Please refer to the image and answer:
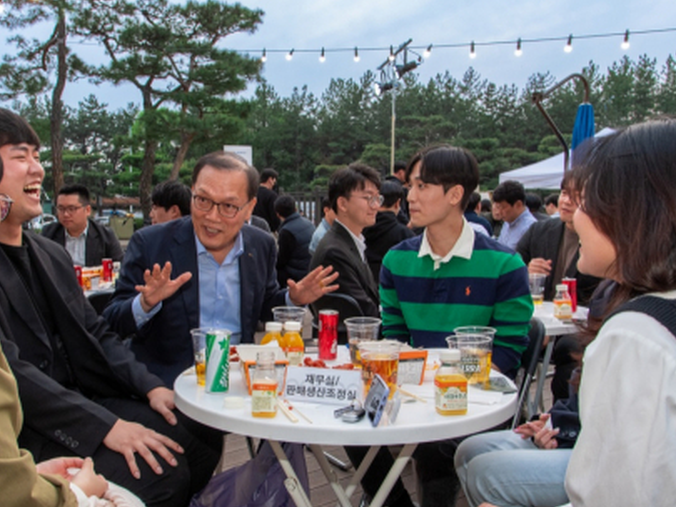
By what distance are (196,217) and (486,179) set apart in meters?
38.9

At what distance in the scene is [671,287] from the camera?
1145 millimetres

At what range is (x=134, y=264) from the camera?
8.42 feet

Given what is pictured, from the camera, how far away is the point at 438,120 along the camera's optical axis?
4436 centimetres

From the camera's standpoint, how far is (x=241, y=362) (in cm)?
197

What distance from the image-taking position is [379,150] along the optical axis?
133 ft

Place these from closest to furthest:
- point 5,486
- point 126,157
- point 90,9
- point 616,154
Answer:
point 5,486
point 616,154
point 90,9
point 126,157

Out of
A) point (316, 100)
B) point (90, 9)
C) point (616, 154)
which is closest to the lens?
point (616, 154)

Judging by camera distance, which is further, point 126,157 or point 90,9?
point 126,157

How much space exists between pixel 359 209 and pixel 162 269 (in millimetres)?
1872

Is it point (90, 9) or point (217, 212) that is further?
point (90, 9)

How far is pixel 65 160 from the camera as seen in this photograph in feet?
136

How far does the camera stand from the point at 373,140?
45994 mm

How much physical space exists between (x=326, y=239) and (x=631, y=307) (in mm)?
2574

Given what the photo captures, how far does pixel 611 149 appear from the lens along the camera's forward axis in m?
1.23

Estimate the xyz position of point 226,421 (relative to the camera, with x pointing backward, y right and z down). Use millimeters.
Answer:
(-1506, -282, 423)

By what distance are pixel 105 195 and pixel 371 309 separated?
135ft

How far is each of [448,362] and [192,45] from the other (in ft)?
58.3

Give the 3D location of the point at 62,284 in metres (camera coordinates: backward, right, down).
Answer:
(-2.15, -1.00, 0.11)

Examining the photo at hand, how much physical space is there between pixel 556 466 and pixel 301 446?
880 millimetres

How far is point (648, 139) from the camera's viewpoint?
120 centimetres

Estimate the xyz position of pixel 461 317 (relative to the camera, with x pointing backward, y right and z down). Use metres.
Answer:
(-2.56, 0.50, 0.27)

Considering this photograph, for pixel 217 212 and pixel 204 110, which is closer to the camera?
pixel 217 212
